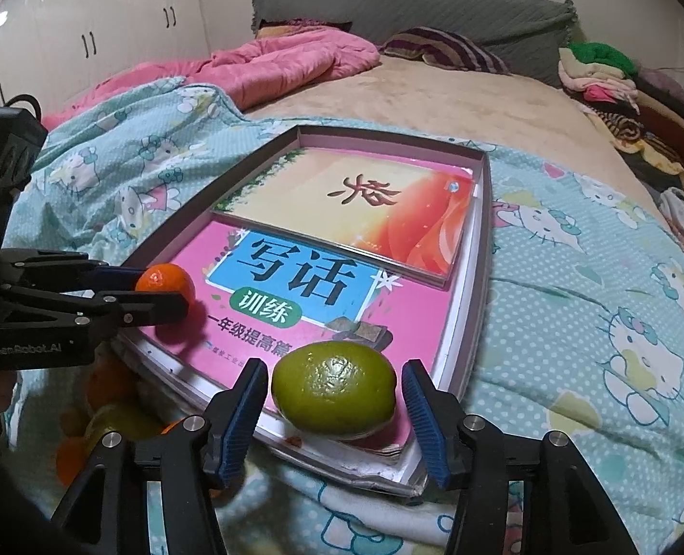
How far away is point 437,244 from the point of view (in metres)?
0.195

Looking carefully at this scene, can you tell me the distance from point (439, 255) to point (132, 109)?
0.541 m

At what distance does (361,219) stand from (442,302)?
0.087 m

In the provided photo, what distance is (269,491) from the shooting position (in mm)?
104

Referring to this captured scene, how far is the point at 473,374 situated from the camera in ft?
0.465

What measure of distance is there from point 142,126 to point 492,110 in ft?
2.178

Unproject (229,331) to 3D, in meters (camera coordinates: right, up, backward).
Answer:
(-0.068, -0.032, -0.168)

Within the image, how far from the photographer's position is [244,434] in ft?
0.256

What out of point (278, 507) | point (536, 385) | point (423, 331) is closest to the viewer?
point (278, 507)

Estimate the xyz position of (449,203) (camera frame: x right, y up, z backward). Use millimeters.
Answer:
(88, 61, -228)

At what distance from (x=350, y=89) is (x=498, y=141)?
16.07 inches

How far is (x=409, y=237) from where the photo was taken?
202 millimetres

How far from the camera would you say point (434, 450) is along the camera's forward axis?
69mm

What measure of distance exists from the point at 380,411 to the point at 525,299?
13.0 cm

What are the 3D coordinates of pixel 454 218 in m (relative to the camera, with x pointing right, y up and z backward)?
(0.087, 0.046, -0.214)

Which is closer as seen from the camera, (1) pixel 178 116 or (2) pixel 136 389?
(2) pixel 136 389

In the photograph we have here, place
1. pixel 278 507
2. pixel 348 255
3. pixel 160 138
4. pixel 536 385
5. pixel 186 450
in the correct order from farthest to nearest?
pixel 160 138 > pixel 348 255 > pixel 536 385 > pixel 278 507 > pixel 186 450

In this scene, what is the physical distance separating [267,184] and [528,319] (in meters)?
0.245

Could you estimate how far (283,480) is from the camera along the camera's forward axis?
0.094 m

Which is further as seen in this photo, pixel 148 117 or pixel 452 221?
pixel 148 117

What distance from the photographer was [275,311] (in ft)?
0.580

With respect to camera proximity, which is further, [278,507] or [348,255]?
[348,255]

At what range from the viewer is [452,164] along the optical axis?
0.917 ft
